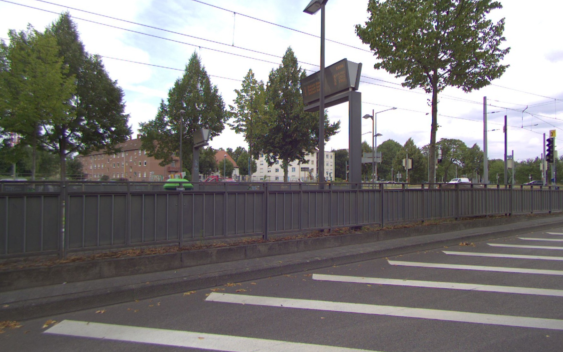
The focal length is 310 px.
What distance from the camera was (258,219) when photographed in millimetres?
5279

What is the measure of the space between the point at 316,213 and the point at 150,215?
2931 millimetres

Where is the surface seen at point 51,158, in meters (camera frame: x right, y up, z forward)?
(-51.86, 3.79, 70.80)

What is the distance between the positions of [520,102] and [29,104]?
33686 mm

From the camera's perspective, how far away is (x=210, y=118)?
89.3 feet

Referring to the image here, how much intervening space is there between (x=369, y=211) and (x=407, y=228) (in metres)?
1.17

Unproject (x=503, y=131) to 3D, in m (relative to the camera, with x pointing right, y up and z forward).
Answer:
(6.87, 1.33, 9.77)

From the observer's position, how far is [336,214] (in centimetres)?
621

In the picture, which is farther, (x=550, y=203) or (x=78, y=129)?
(x=78, y=129)

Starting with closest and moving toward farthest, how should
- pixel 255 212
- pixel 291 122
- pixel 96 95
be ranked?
pixel 255 212 → pixel 96 95 → pixel 291 122

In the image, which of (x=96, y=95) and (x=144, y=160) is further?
(x=144, y=160)

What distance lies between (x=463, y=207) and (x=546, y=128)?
1432cm

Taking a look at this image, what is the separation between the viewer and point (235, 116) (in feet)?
60.8

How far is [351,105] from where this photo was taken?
6532 mm

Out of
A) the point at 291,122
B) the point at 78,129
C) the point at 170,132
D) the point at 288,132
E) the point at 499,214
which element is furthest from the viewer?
the point at 288,132

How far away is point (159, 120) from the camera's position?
27.6 meters

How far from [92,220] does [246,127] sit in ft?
50.0

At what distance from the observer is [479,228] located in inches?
310

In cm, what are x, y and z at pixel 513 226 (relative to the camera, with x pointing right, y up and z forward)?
(627, -130, 855)

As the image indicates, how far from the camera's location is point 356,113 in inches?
264

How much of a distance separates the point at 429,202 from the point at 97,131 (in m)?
24.7

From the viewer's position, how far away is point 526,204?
34.4ft

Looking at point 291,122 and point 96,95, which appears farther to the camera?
point 291,122
